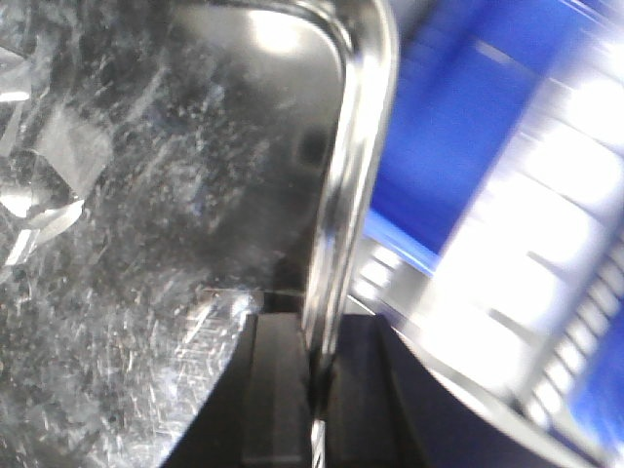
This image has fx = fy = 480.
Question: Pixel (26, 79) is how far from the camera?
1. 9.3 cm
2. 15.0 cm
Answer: 2.

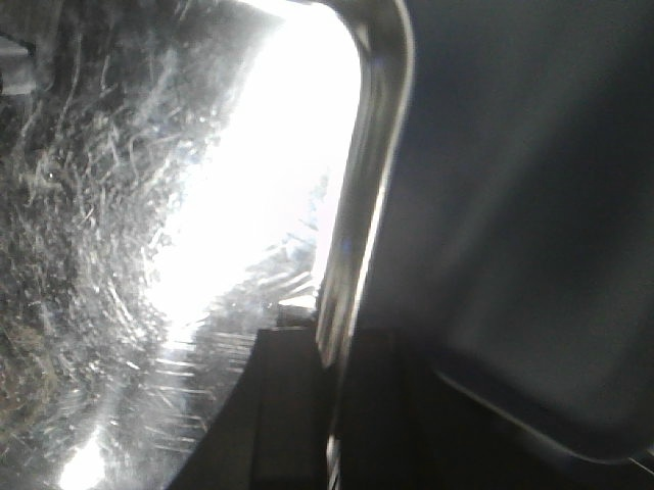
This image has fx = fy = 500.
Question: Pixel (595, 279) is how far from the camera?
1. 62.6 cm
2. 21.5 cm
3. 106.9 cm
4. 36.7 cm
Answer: 2.

